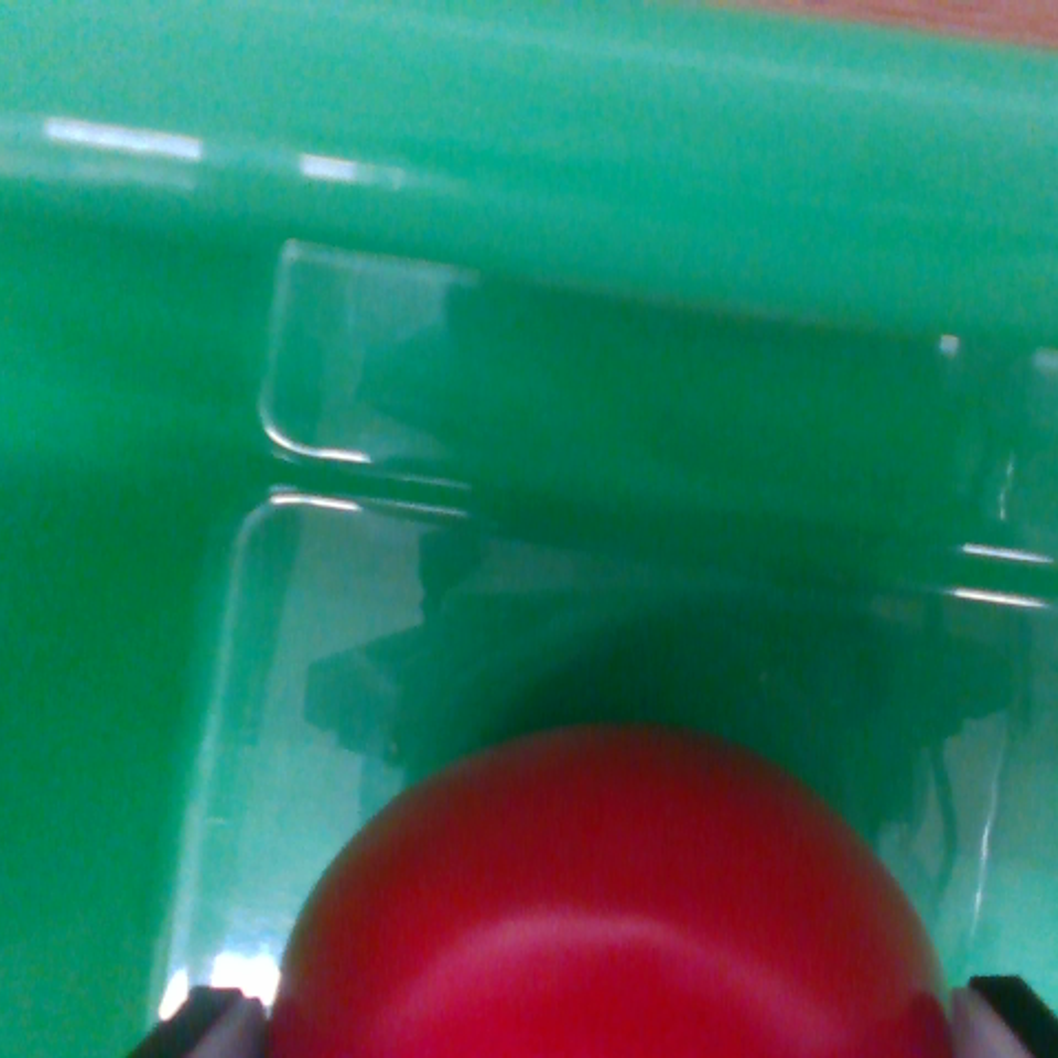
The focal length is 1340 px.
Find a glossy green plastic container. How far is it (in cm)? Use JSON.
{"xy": [100, 662], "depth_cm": 16.4}
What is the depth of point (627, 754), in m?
0.14
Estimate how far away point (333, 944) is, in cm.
13.1
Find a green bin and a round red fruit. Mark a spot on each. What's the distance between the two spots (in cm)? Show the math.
Green bin: at (629, 417), depth ≈ 18.1 cm
Round red fruit: at (609, 904), depth ≈ 12.4 cm
Offset across the image ≈ 5.0 cm
Depth offset = 18.1 - 12.4 = 5.7 cm
Total distance = √(offset across the image² + depth offset²) = √(5.0² + 5.7²) = 7.6 cm
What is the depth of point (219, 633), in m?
0.19
